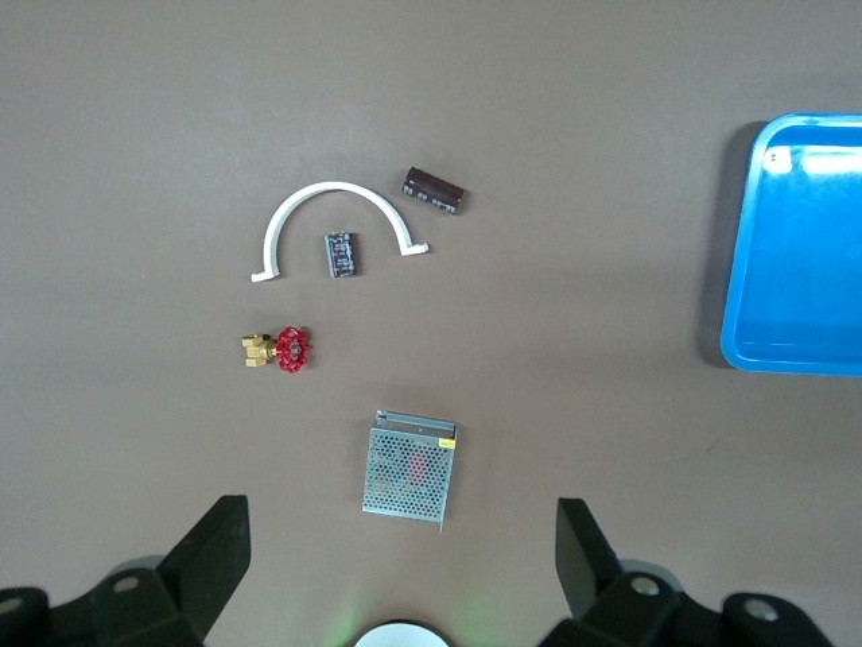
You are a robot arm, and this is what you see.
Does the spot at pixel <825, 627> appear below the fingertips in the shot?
yes

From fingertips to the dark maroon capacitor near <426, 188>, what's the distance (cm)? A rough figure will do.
44 centimetres

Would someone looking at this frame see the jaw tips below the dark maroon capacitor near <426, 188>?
yes

